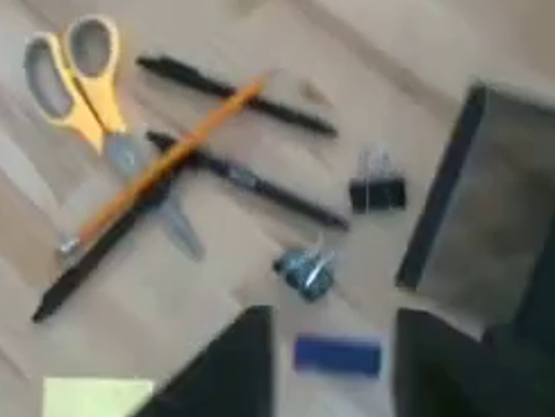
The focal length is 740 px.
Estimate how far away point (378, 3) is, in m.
0.461
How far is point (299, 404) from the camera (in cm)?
43.8
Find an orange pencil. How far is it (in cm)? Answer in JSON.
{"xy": [162, 160], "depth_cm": 46.5}
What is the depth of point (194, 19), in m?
0.489
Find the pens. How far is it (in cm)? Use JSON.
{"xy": [285, 115], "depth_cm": 46.2}
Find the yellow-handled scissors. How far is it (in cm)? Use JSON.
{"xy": [80, 80], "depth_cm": 49.7}
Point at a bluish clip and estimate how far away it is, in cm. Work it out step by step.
Location: (305, 274)
Opposite edges: (291, 249), (331, 289)
Apparent size = sqrt((331 - 291)^2 + (289 - 249)^2) = 57 px
Actual size: about 3.4 cm
Distance from the camera = focal length * actual size / apparent size = 740 * 3.4 / 57 = 44.1 cm
